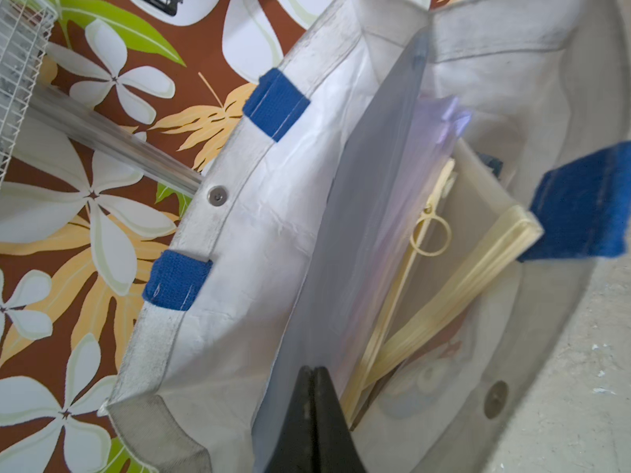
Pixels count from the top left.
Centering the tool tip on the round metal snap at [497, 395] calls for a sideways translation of 66 millimeters to the right.
